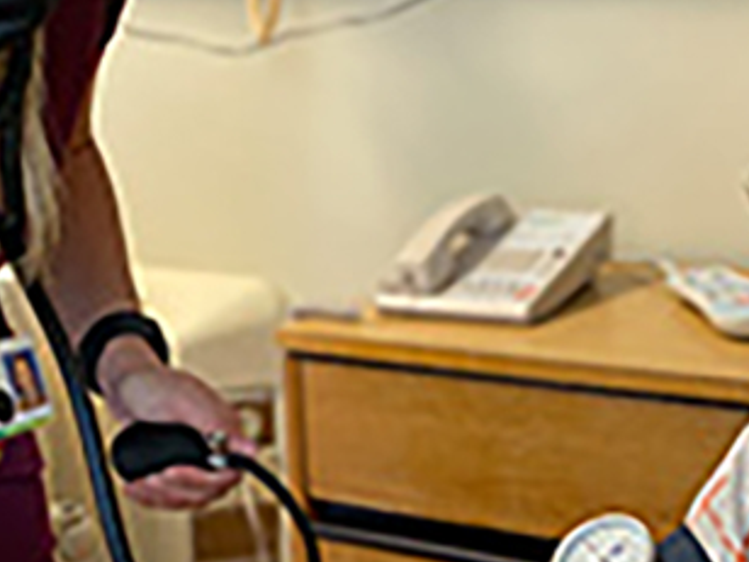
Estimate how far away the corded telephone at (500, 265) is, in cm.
199.8
